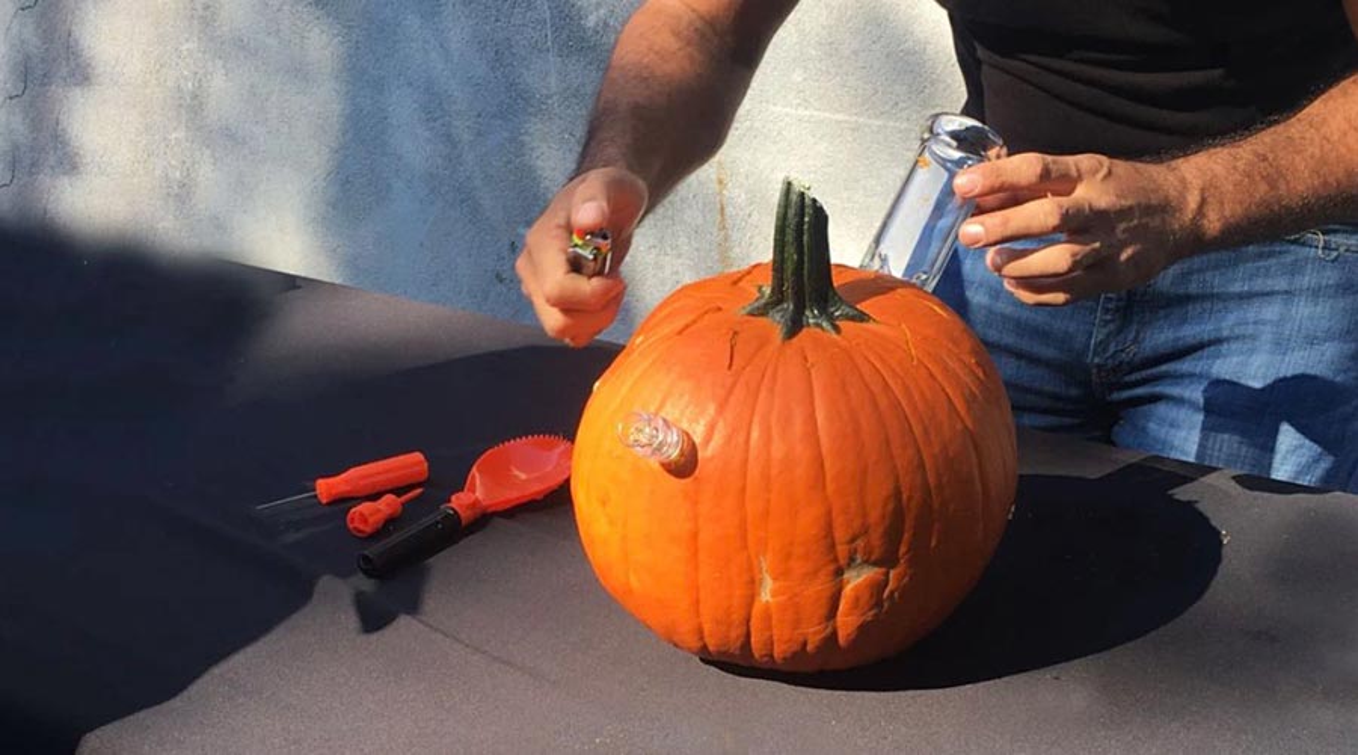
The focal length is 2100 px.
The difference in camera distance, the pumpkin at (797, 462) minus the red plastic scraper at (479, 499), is -0.22 meters.
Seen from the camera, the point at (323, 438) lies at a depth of 1.54 meters.
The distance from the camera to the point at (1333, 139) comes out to 1.49 meters.
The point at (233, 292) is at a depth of 1.83 meters.
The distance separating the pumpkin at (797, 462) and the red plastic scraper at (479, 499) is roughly 0.30 meters.
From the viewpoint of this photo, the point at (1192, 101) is 1.62 meters away.
